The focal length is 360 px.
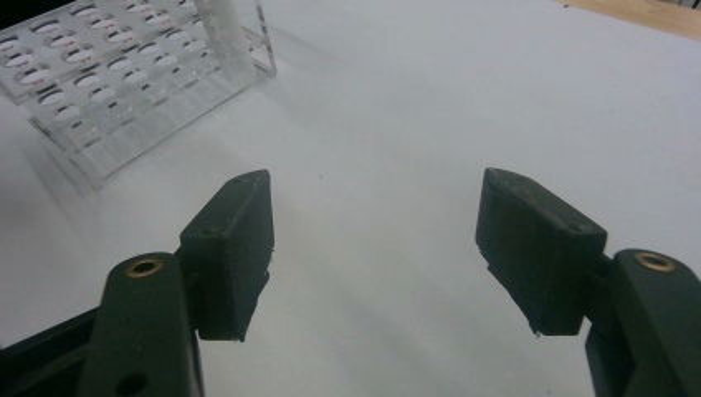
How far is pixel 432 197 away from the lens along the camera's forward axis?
0.21m

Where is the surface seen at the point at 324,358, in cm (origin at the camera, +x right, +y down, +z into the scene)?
(-1.1, 7.1, 16.0)

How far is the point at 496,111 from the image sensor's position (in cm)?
24.7

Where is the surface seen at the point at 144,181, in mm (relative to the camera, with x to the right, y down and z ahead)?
(-131, -11, 229)

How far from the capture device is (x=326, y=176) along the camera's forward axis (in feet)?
0.73

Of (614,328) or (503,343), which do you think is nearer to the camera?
(614,328)

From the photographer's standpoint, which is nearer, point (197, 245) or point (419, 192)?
point (197, 245)

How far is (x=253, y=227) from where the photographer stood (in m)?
0.09

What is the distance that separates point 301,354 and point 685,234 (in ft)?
0.66

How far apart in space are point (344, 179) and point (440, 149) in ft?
0.21

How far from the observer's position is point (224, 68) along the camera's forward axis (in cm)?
25.5

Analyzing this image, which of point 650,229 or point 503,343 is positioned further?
point 650,229

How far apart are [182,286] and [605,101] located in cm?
28.6

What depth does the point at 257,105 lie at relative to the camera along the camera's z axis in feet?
0.88

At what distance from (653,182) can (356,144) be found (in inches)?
6.86

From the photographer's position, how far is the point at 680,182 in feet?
0.66

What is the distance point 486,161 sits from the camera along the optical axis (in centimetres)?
22.1

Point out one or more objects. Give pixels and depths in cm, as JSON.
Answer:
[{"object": "rack", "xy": [106, 91], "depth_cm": 22.8}]
